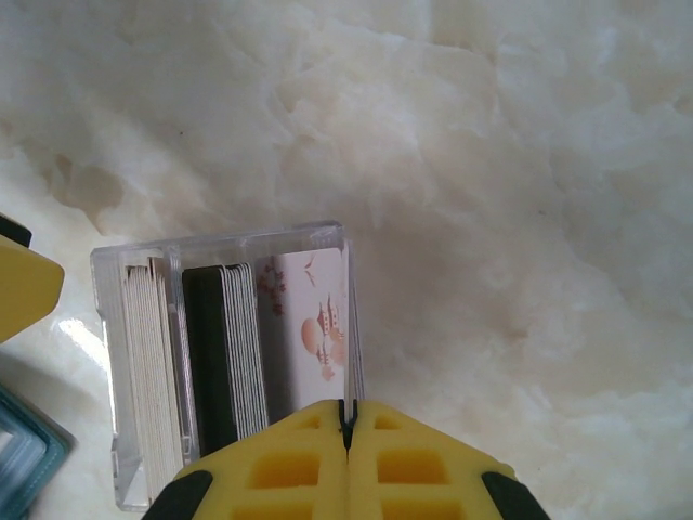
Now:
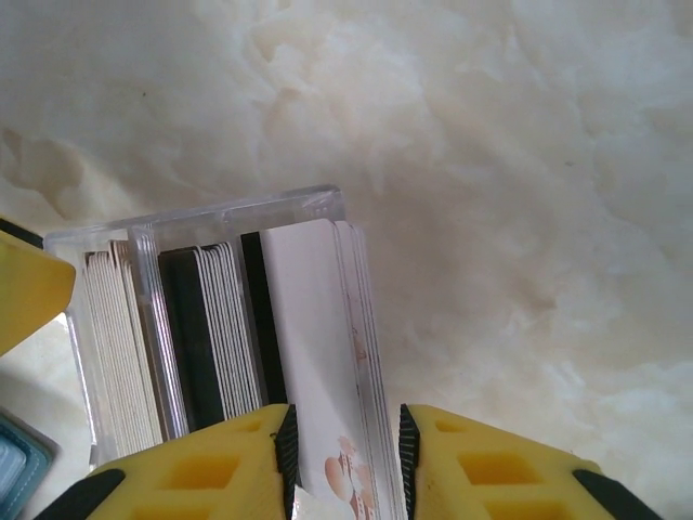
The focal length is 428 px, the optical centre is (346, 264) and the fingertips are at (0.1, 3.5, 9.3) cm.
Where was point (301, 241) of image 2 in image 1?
[308, 266]
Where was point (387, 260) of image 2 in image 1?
[381, 287]
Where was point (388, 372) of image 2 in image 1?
[376, 386]
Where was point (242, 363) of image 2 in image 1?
[253, 368]
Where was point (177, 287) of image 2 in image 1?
[197, 300]
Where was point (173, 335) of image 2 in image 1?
[190, 341]
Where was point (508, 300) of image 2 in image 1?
[486, 328]
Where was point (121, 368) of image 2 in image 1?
[150, 370]
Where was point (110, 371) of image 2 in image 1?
[141, 371]
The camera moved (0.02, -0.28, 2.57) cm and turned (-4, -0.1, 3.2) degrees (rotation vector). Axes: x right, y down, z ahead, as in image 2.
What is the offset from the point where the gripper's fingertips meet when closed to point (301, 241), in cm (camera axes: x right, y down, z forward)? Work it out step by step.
In image 1: (308, 266)
Lens distortion: small
With the camera's turn undone = (308, 266) rotated by (4, 0.1, -3.2) degrees = (308, 238)
Parallax in x = 308 - 301 = 7 px, too small to triangulate
Estimated depth ≈ 11.8 cm
Right of the camera = (x - centre x) · depth / focal length = (301 - 346) · 11.8 / 428 = -1.2 cm
Down from the camera = (y - centre y) · depth / focal length = (241 - 264) · 11.8 / 428 = -0.6 cm
Offset = (right, down, depth) - fingertips = (-1.2, -0.6, 11.8) - (0.1, 3.5, 9.3) = (-1.3, -4.1, 2.5) cm
Between the fingers? no
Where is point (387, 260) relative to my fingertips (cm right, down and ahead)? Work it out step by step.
In image 1: (381, 287)
Lens distortion: small
With the camera's turn undone = (381, 287) rotated by (4, 0.1, -3.2) degrees = (382, 255)
Parallax in x = 382 - 387 = -5 px, too small to triangulate
Estimated depth ≈ 17.8 cm
Right of the camera = (x - centre x) · depth / focal length = (387 - 346) · 17.8 / 428 = 1.7 cm
Down from the camera = (y - centre y) · depth / focal length = (260 - 264) · 17.8 / 428 = -0.2 cm
Offset = (right, down, depth) - fingertips = (1.7, -0.2, 17.8) - (0.1, 3.5, 9.3) = (1.6, -3.7, 8.5) cm
Between the fingers? no
